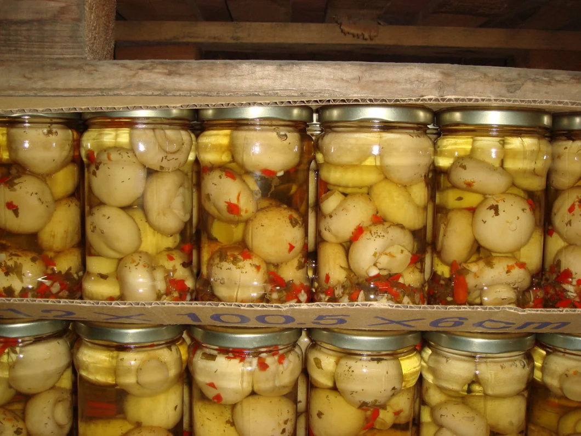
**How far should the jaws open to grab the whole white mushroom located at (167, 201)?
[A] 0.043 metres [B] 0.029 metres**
[B] 0.029 metres

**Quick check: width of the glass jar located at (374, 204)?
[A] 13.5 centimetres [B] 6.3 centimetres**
[B] 6.3 centimetres

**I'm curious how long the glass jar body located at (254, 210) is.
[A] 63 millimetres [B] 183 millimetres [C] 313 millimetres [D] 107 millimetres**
[D] 107 millimetres

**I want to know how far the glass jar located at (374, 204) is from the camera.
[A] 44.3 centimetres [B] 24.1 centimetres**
[A] 44.3 centimetres

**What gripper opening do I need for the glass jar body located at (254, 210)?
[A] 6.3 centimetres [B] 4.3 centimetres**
[A] 6.3 centimetres

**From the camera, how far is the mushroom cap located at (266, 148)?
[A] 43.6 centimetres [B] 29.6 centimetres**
[A] 43.6 centimetres

